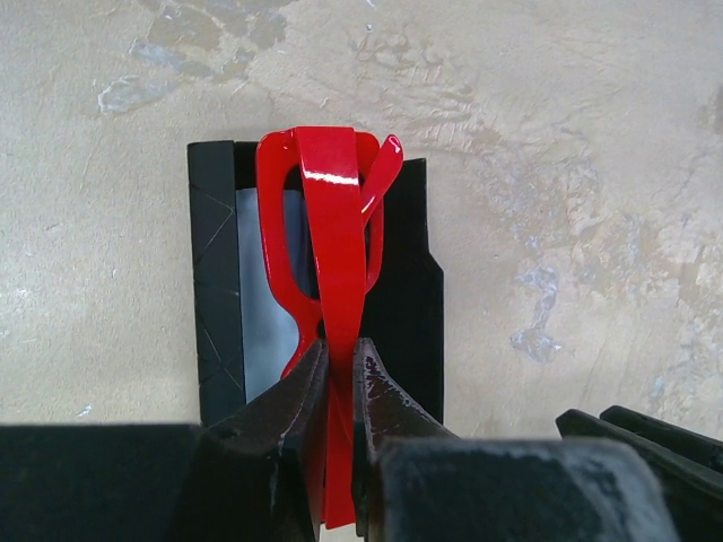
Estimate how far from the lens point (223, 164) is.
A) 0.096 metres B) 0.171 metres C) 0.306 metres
B) 0.171 metres
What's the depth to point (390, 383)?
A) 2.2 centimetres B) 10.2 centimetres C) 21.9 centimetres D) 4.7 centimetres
B) 10.2 centimetres
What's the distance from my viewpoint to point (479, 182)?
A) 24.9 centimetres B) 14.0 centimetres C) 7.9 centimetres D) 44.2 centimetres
A) 24.9 centimetres
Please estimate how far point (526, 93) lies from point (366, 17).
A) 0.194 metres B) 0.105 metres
B) 0.105 metres
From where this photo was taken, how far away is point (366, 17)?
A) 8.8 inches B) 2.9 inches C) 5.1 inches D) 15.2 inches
A) 8.8 inches
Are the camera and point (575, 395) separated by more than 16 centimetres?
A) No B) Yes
B) Yes
